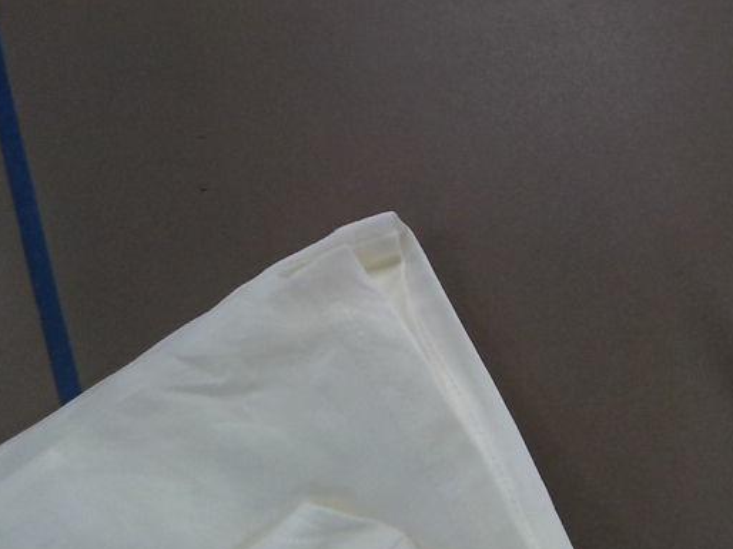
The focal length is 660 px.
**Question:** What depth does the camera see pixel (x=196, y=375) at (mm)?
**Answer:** The depth is 245 millimetres.

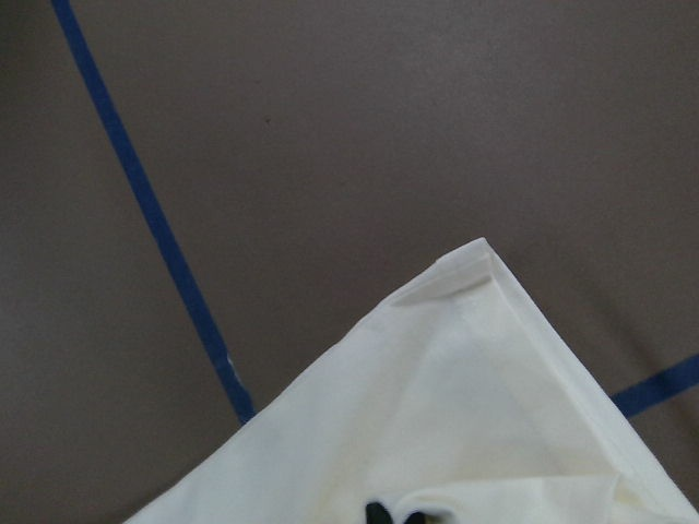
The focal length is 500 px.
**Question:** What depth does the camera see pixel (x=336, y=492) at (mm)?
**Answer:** The depth is 215 millimetres.

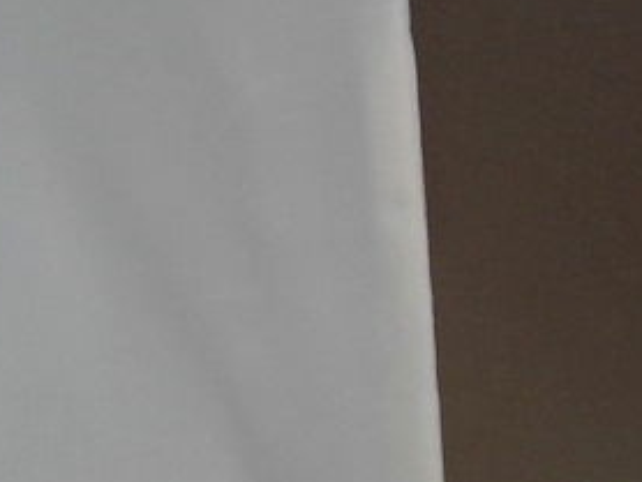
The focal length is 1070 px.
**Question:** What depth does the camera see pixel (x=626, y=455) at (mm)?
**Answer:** The depth is 262 millimetres.

